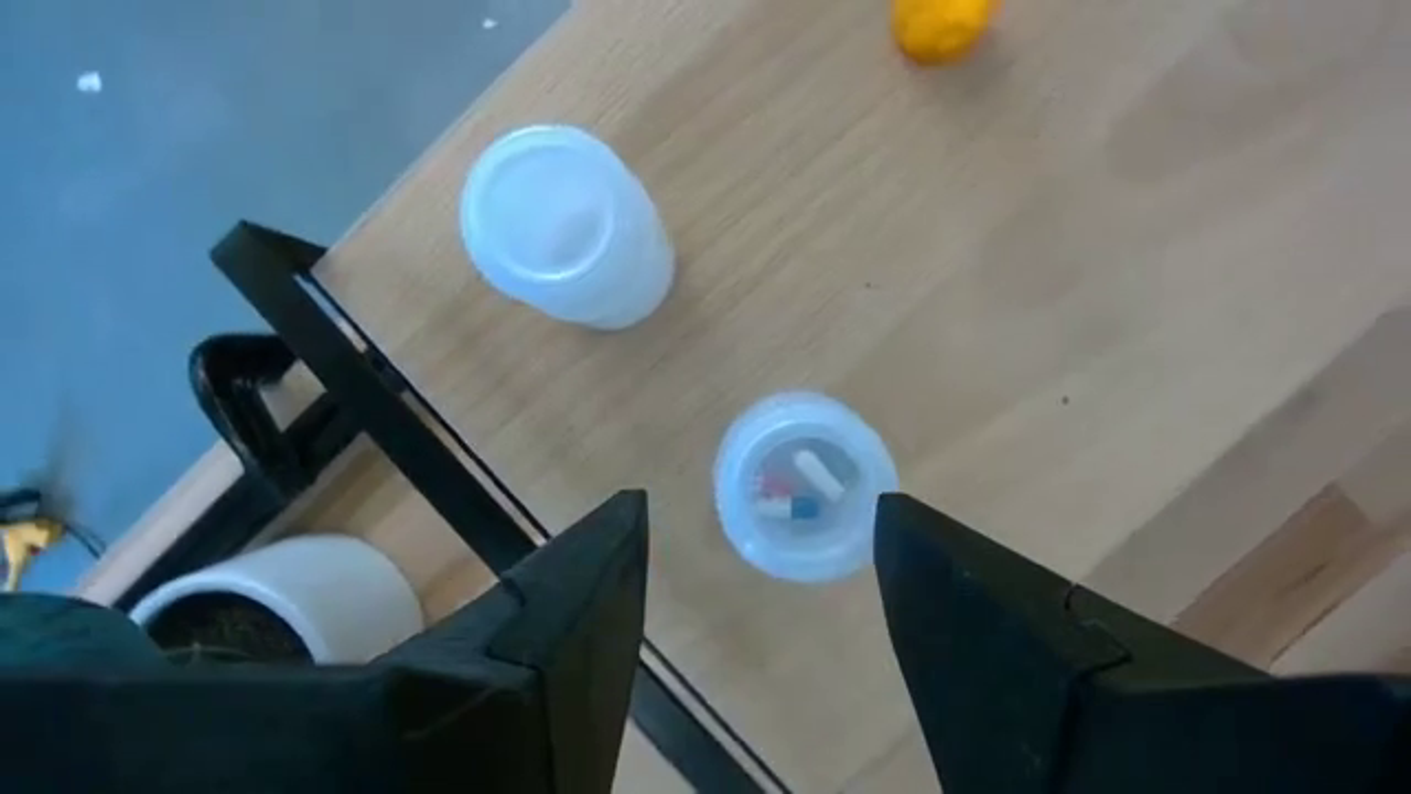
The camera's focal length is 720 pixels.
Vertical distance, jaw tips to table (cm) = 7.5
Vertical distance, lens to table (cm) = 18.4
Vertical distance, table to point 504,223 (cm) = 6.2
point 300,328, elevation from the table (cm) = 3.5
